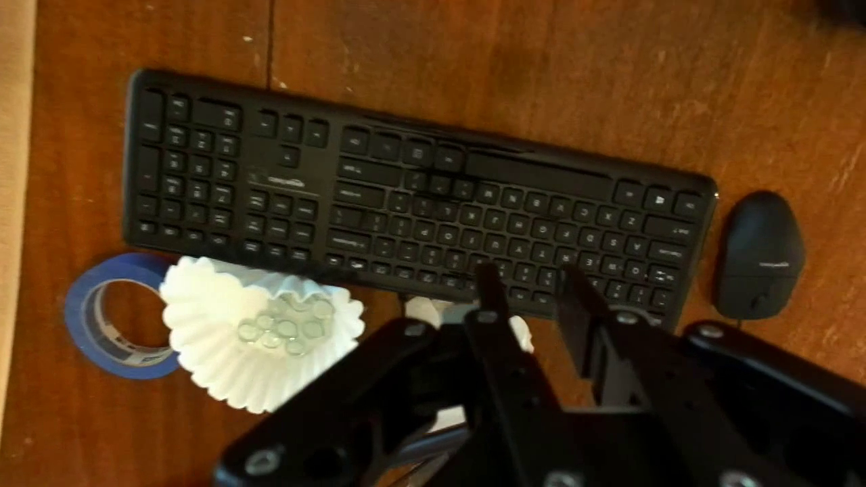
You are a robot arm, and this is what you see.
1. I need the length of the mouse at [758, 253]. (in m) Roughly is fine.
0.10 meters
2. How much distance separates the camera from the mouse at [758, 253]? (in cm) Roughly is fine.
38 centimeters
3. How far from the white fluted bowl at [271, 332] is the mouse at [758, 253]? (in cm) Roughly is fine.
40 centimeters
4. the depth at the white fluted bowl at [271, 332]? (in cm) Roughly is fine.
44 centimeters
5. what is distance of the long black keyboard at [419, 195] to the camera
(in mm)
381 millimeters
